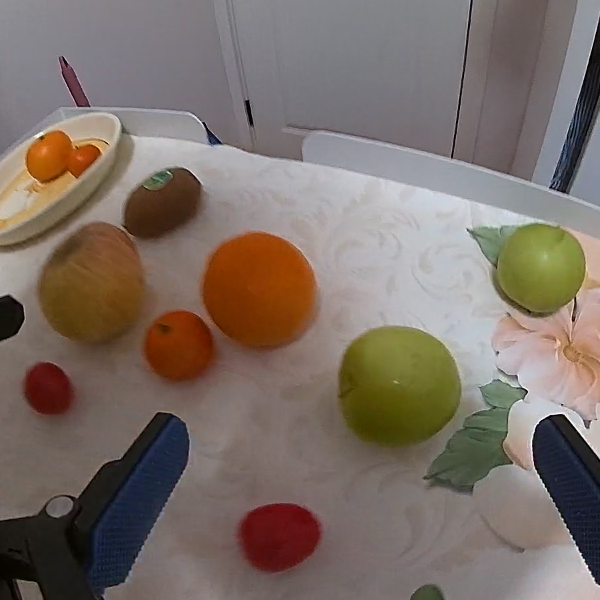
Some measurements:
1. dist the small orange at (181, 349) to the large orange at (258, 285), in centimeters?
5.1 centimeters
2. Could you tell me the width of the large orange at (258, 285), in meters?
0.058 meters
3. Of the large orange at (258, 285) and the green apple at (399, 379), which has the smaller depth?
the green apple
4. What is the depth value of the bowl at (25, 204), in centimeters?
30.4 centimeters
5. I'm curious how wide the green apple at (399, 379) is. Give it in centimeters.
5.1 centimeters
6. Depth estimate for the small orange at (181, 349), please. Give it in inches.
7.4 inches
